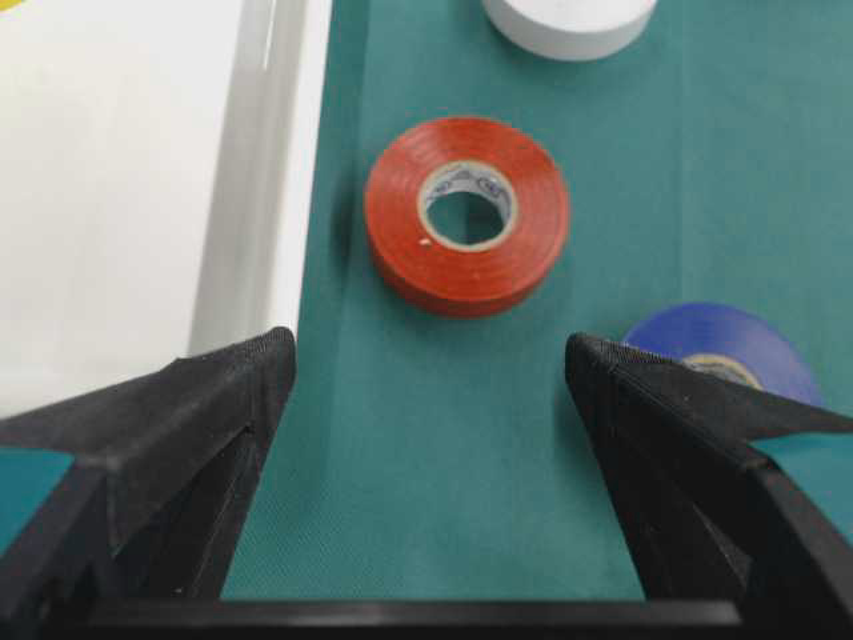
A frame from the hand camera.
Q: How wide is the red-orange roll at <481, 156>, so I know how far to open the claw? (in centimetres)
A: 7.4
